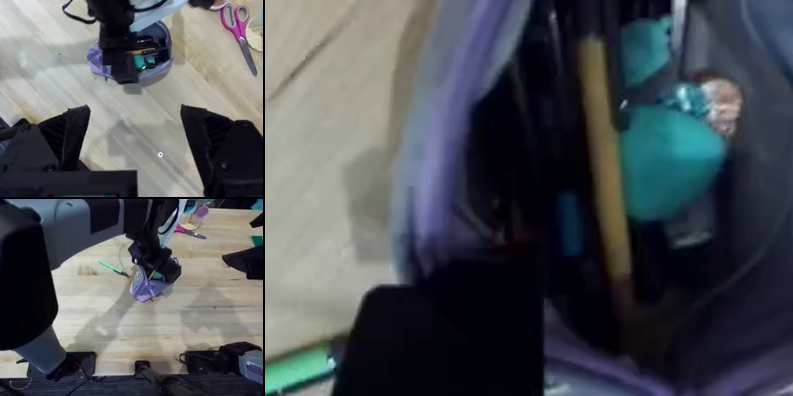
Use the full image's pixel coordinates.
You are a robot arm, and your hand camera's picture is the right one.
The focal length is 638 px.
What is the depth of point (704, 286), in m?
0.236
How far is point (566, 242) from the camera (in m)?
0.230
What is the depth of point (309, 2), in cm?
21.2
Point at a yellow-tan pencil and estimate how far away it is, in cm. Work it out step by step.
Location: (602, 170)
Edges: (590, 36), (622, 309)
Size in pixels = √((622 - 590)² + (309 - 36)²) = 275 px
Real size ≈ 9.6 cm
Distance from the camera = focal length · real size / size in pixels = 638 · 9.6 / 275 = 22.3 cm
